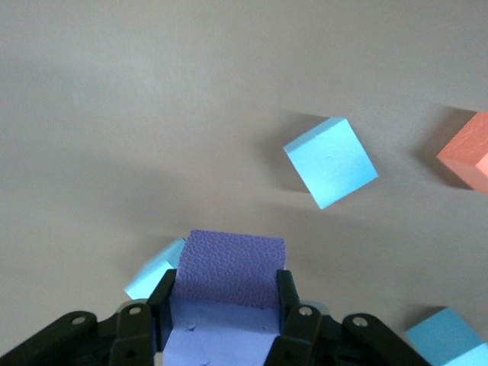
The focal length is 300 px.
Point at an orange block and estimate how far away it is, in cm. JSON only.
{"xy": [465, 155], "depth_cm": 28.0}
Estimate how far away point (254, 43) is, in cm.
30.1
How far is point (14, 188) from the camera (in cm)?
34.7
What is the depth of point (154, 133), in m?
0.326
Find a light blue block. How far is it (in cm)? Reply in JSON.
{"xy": [332, 164], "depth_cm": 26.7}
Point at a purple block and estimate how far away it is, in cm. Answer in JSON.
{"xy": [226, 267], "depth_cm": 15.5}
